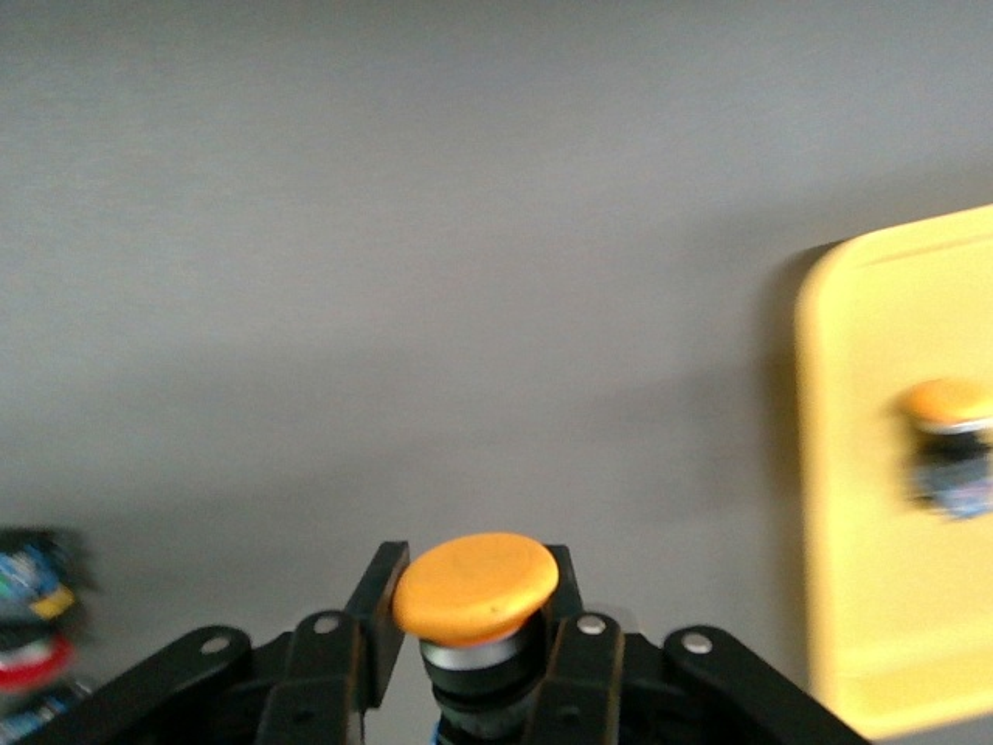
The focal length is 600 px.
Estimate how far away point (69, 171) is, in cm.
28.4
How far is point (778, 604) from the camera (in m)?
0.39
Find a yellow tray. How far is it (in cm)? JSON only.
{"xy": [894, 311], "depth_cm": 33.5}
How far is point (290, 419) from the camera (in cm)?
32.8
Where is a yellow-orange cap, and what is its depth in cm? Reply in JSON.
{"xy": [474, 589], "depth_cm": 13.6}
